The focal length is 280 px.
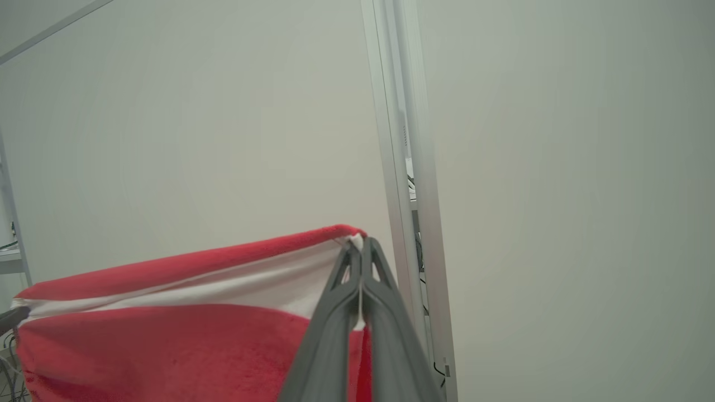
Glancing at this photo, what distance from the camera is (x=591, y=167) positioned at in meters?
0.347

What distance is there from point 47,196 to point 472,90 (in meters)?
0.889

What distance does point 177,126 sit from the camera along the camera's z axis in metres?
0.524

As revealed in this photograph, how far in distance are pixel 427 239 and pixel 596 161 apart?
24.0cm

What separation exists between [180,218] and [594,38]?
714mm

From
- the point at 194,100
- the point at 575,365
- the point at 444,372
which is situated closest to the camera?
the point at 575,365

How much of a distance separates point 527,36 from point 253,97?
422 millimetres

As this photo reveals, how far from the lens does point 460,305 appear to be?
0.427m

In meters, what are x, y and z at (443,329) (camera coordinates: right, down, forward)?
(0.138, 0.170, 0.437)

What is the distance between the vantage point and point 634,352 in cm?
34.8

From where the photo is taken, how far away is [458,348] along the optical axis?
433 millimetres

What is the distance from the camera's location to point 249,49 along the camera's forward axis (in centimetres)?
46.0

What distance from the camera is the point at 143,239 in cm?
58.5

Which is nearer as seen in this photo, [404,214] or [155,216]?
[404,214]

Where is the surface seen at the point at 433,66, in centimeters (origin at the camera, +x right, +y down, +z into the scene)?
(10.9, -22.4, 39.0)

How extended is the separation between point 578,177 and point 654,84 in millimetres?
137

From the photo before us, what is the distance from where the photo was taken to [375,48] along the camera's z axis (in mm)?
400

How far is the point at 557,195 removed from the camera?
36.5 cm

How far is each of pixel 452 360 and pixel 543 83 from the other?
0.424 meters

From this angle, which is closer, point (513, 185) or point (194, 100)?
point (513, 185)

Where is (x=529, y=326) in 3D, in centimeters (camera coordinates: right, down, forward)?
(25.0, 15.1, 39.3)

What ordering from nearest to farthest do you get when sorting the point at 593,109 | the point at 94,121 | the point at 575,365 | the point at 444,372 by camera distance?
the point at 593,109, the point at 575,365, the point at 444,372, the point at 94,121

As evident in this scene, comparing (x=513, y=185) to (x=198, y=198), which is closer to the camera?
(x=513, y=185)
